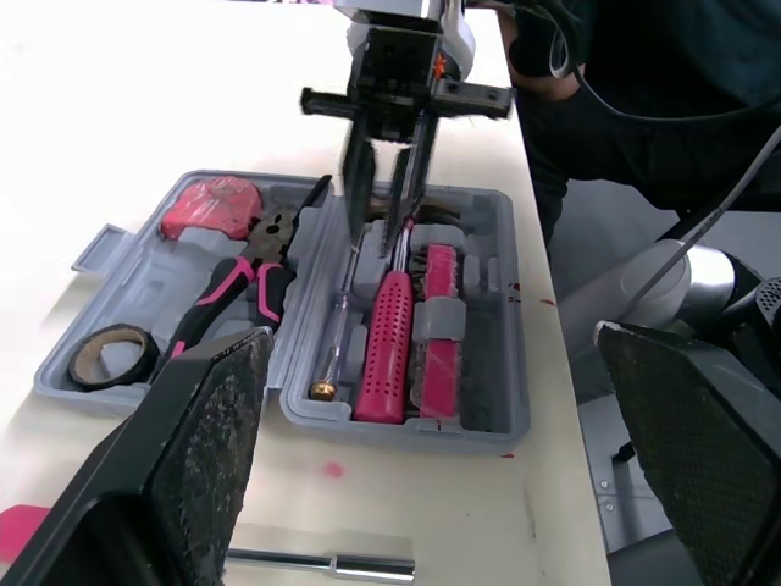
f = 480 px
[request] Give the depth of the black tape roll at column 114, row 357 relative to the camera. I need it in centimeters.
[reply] 24.5 centimetres
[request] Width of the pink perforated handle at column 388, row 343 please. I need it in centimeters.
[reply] 2.1 centimetres
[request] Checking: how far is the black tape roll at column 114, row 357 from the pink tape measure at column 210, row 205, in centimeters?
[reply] 12.7 centimetres
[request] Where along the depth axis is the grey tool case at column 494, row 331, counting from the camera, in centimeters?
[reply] 26.7 centimetres
